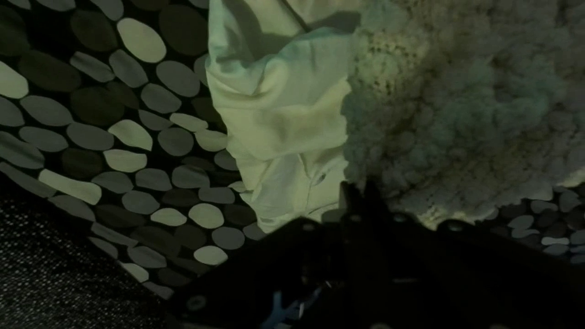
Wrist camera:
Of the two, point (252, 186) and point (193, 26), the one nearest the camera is point (193, 26).
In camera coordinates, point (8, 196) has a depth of 53.2 centimetres.
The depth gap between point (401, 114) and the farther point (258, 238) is 39.8 centimetres.
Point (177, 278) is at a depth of 69.6 centimetres.
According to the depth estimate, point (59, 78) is 36.3 centimetres from the camera.
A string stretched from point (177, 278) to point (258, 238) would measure 26.0 centimetres.
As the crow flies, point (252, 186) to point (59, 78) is 23.9 centimetres.
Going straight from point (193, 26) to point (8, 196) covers 46.7 centimetres.
